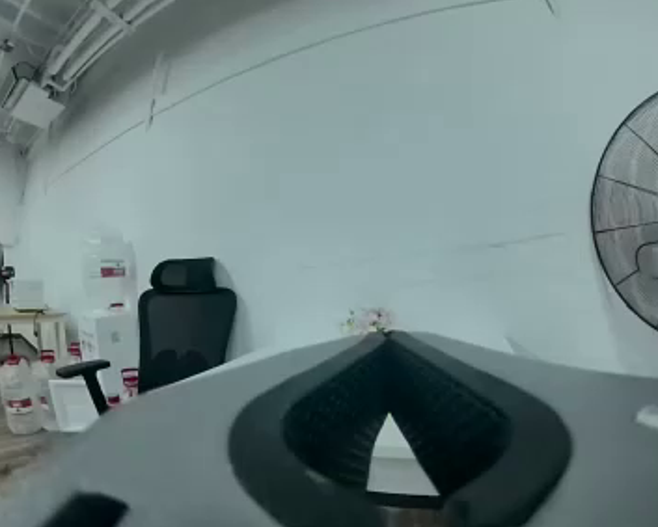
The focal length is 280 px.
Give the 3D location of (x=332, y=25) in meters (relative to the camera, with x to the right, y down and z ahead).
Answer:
(-0.022, -1.176, 1.091)

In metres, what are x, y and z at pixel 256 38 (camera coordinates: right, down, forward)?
(-0.472, -1.263, 1.291)

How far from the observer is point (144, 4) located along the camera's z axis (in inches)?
46.76

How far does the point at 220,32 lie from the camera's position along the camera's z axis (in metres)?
1.42

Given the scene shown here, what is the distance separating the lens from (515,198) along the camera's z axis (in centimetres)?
82.6

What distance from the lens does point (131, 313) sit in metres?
1.59

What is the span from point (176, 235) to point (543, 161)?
1.77m

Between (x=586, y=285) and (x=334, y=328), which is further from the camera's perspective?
(x=334, y=328)

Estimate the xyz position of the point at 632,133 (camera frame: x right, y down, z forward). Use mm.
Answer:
(987, -375, 531)

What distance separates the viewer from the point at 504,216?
33.38 inches

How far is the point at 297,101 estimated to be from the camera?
1171 mm

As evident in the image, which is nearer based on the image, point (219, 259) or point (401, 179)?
point (401, 179)

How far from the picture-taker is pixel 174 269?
1.32m

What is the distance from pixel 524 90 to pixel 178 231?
179.1cm

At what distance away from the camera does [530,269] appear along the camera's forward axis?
821 mm

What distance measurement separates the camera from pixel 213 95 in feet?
4.60

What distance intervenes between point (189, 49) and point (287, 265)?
1708 millimetres

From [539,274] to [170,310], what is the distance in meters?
1.53

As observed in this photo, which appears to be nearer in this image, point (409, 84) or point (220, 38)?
point (409, 84)

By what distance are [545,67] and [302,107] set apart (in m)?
1.07

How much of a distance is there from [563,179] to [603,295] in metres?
0.44
